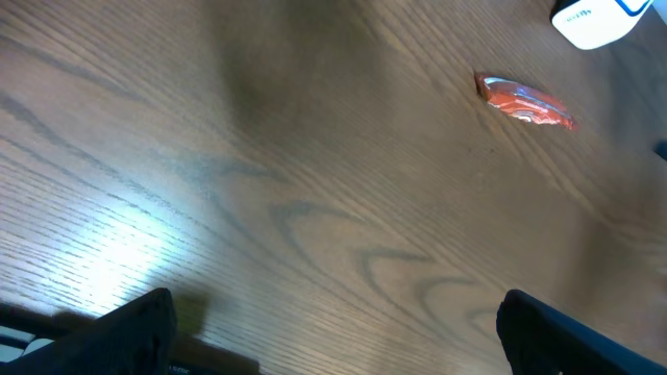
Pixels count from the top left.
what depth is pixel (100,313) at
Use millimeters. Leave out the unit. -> 302
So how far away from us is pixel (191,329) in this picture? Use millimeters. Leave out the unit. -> 333
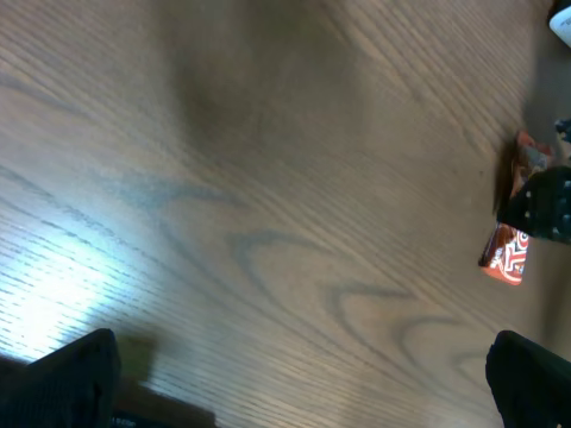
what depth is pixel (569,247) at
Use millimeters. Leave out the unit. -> 506
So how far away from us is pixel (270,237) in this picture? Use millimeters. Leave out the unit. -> 364
